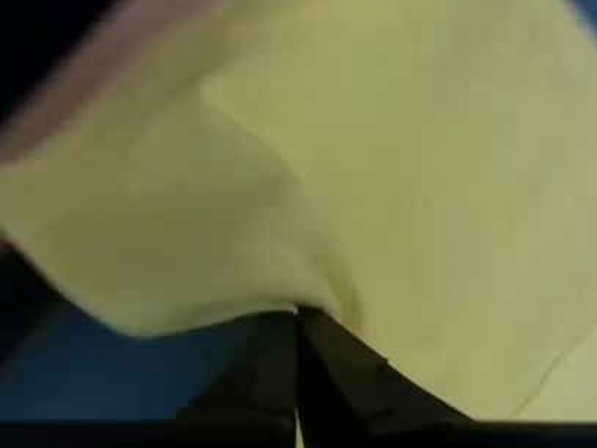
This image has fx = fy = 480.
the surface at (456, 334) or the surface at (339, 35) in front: surface at (339, 35)
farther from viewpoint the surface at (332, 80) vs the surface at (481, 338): surface at (481, 338)
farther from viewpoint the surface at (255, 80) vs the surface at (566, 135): surface at (566, 135)
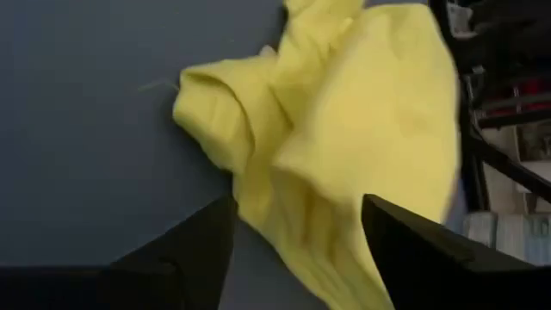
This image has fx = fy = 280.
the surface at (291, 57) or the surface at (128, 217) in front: surface at (128, 217)
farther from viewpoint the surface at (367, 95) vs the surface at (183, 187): surface at (367, 95)
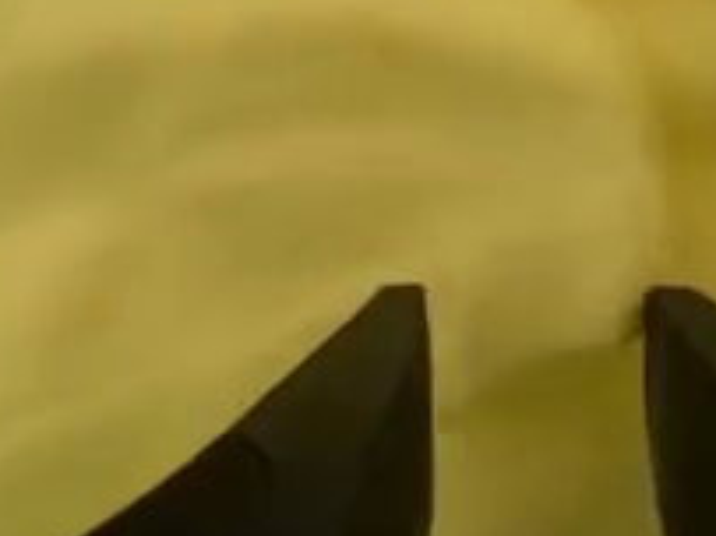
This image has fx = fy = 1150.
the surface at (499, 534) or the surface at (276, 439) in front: surface at (276, 439)
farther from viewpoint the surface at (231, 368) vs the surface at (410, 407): surface at (231, 368)
